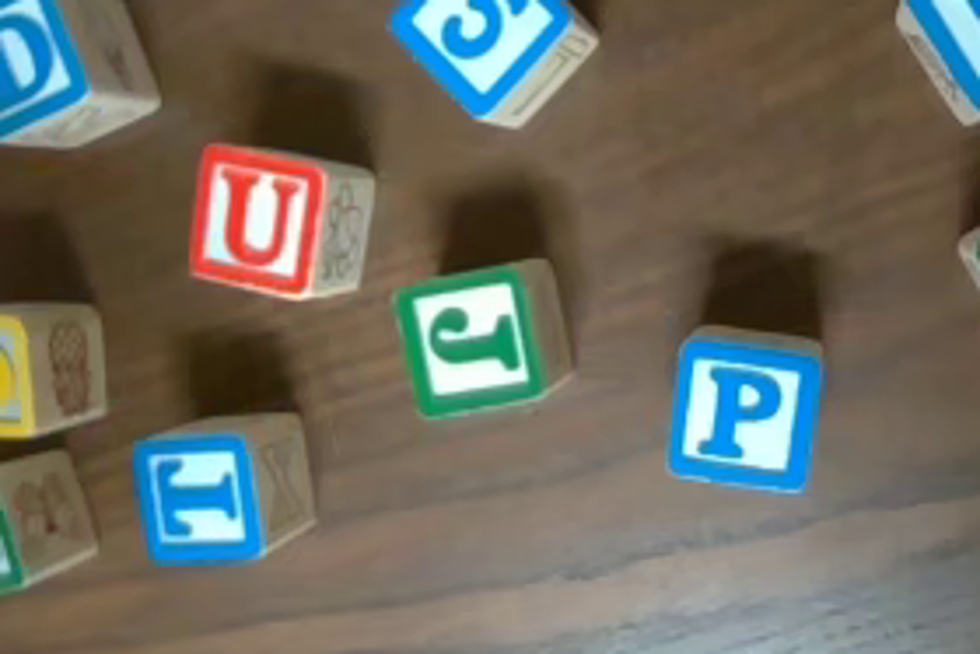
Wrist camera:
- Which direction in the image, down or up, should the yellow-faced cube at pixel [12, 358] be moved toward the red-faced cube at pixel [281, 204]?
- up
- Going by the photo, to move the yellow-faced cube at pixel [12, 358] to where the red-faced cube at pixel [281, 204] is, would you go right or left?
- right
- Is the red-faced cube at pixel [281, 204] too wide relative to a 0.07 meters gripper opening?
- no
